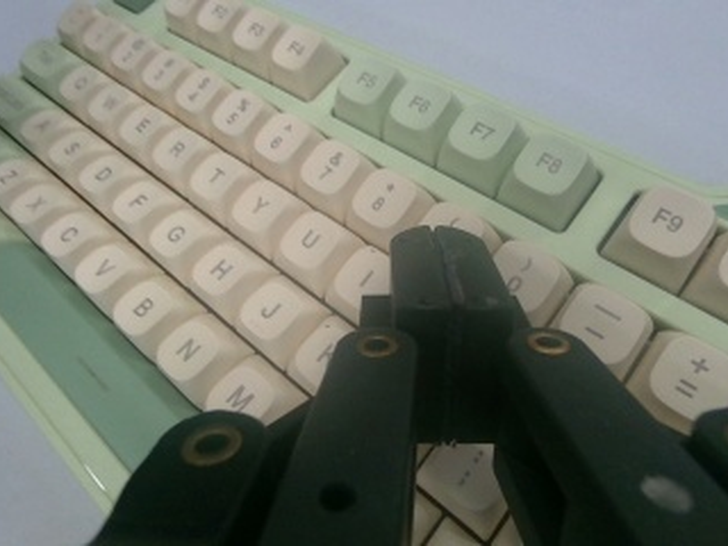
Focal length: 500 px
pixel (105, 344) z distance from camera: 4.9 in.
pixel (456, 201) z distance from camera: 4.8 in.
closest to lens, pixel (126, 426) or pixel (626, 110): Pixel (126, 426).
pixel (233, 203) depth value: 5.3 in.
Euclidean pixel (233, 203)–pixel (456, 201): 2.3 in.
pixel (483, 103) distance from lens: 4.8 in.
